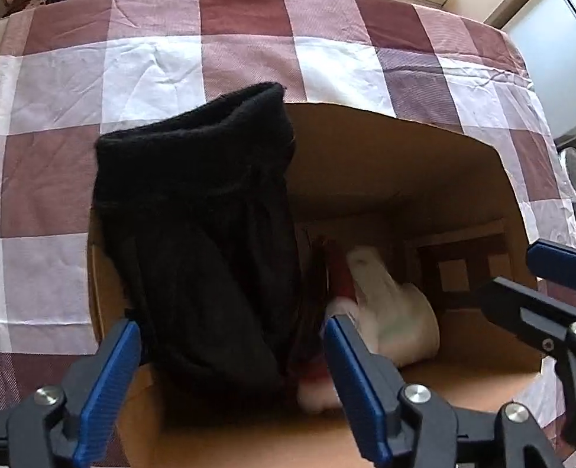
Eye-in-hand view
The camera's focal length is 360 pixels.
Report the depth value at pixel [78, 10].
About 31.5 centimeters.
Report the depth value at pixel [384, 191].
About 27.5 centimeters.
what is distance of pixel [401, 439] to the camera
About 7.1 centimeters.
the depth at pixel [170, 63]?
About 32.8 centimeters.
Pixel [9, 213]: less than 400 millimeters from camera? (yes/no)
Yes.
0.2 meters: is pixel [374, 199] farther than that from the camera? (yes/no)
Yes.
